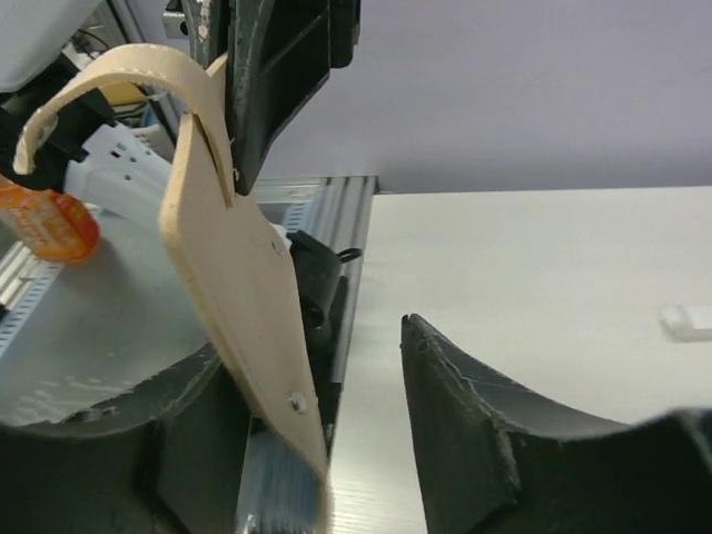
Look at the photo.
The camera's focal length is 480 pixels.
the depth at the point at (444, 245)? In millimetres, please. 642 millimetres
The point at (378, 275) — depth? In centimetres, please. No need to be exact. 62 centimetres
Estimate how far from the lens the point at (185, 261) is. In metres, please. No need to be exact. 0.09 metres
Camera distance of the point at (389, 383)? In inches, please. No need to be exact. 20 inches
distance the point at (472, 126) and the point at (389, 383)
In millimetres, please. 378 millimetres
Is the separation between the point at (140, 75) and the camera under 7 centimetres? nope
